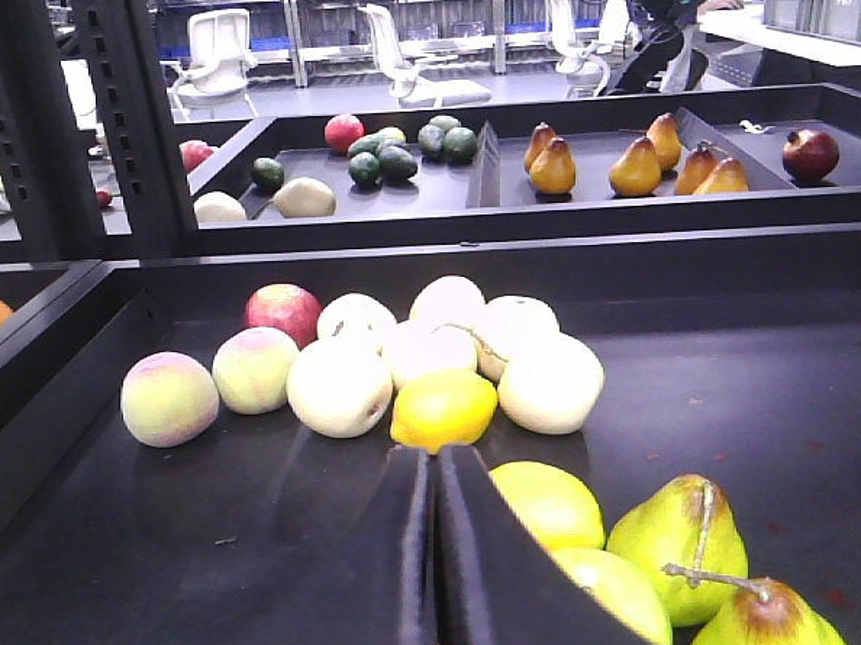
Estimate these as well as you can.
In this picture, the lemon @ (448, 406) is left of the gripper or right?
Right
how far till the fingertips are even with the lemon @ (448, 406)
Measure in cm. No need to be exact. Say it as you would aloud.
Thirty-eight centimetres
